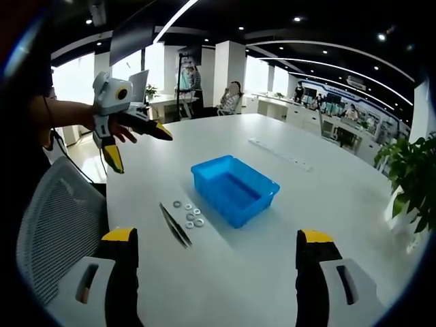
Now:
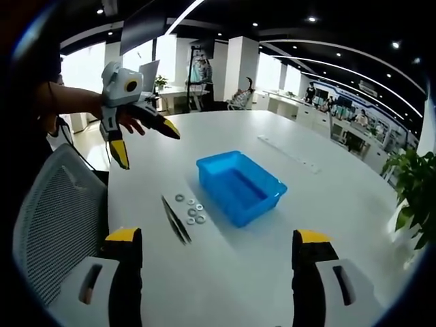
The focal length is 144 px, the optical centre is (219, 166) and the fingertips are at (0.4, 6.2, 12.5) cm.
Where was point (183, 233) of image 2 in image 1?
[183, 237]
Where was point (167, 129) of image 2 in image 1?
[159, 132]
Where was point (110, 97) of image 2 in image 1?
[102, 106]
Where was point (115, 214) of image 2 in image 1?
[114, 223]
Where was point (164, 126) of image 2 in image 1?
[156, 129]
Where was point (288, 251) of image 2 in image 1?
[290, 250]
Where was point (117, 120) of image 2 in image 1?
[109, 127]
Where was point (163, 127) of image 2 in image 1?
[155, 130]
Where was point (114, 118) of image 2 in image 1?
[106, 125]
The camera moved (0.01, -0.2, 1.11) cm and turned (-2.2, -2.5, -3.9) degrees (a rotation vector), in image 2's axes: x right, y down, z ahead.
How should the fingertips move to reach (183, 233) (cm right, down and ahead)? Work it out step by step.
Same point in image 1: (183, 237)
Lens distortion: too large to triangulate
Depth by eye ~ 21.8 cm
Right of the camera ~ -5.9 cm
Down from the camera ~ 11.3 cm
From the fingertips = (right, down, depth) - fingertips = (-5.9, 11.3, 21.8) - (0.4, 6.2, 12.5) = (-6.3, 5.1, 9.3) cm
If I closed now, would that point be between the fingertips? no
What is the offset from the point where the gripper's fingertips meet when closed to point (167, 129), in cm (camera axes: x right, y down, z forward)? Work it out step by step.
Same point in image 1: (159, 132)
Lens distortion: small
Without the rotation = (159, 132) rotated by (2.2, 2.5, 3.9) degrees = (168, 123)
Disparity in y = 123 - 129 = -6 px, too small to triangulate
Depth by eye ~ 24.3 cm
Right of the camera ~ -9.4 cm
Down from the camera ~ -6.8 cm
From the fingertips = (right, down, depth) - fingertips = (-9.4, -6.8, 24.3) - (0.4, 6.2, 12.5) = (-9.8, -13.0, 11.8) cm
If I closed now, would that point be between the fingertips? no
